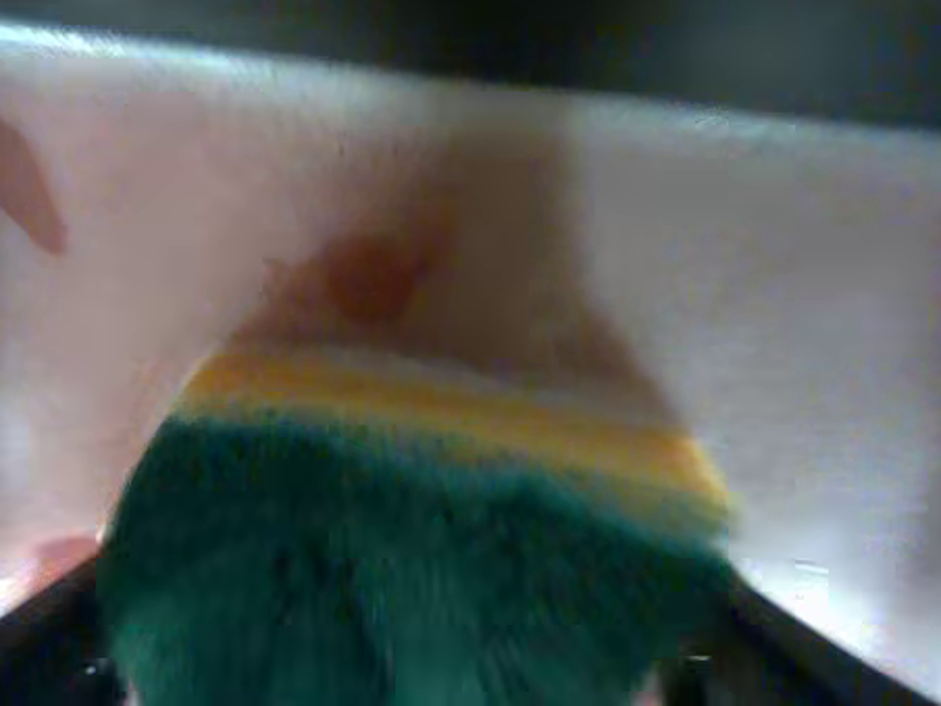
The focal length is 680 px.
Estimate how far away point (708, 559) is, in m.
0.073
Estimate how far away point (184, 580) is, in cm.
7.1
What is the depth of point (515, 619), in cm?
6.9
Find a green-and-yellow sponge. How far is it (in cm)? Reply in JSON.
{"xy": [407, 538], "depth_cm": 7.0}
